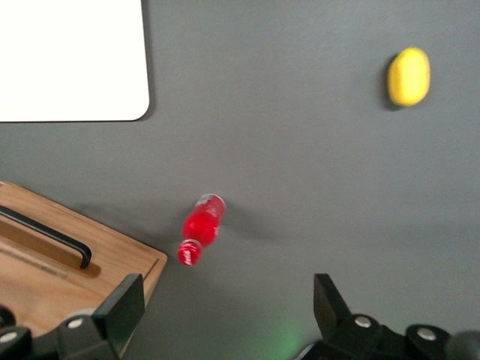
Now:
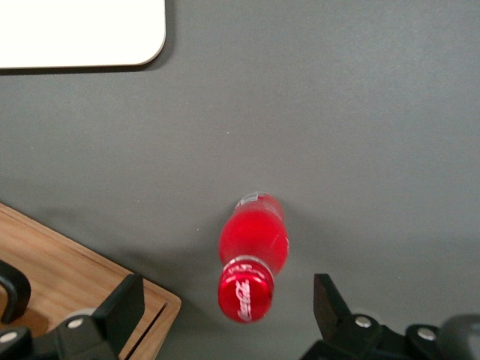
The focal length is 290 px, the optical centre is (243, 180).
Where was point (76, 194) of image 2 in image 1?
[98, 195]
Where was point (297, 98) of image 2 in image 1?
[231, 138]
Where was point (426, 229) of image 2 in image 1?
[309, 213]
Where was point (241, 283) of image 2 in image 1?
[186, 251]
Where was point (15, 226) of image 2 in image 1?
[65, 216]
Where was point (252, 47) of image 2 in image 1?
[203, 108]
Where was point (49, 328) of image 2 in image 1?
[101, 271]
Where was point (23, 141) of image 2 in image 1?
[63, 163]
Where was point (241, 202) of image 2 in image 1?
[198, 203]
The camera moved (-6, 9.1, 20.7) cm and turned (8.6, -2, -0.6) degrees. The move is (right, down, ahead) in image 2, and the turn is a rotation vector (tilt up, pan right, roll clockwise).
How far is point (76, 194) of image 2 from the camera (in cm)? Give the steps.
Same point in image 1: (98, 195)
Lens distortion: small
With the camera's turn undone = (98, 195) rotated by (-8.6, 2, 0.6) degrees = (108, 237)
Disparity in y = 237 - 194 = 43 px
Pixels from centre = 237 - 180 = 57 px
Depth = (focal length * move down - pixels from centre * move ahead) / disparity = (290 * 9.1 - 57 * 20.7) / 43 = (2639 - 1179.9) / 43 = 1459.1 / 43 = 33.9 cm
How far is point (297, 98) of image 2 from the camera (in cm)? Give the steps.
Same point in image 1: (231, 138)
Lens distortion: small
With the camera's turn undone = (231, 138) rotated by (-8.6, 2, 0.6) degrees = (241, 182)
Disparity in y = 182 - 98 = 84 px
Pixels from centre = 182 - 180 = 2 px
Depth = (focal length * move down - pixels from centre * move ahead) / disparity = (290 * 9.1 - 2 * 20.7) / 84 = (2639 - 41.4) / 84 = 2597.6 / 84 = 30.9 cm
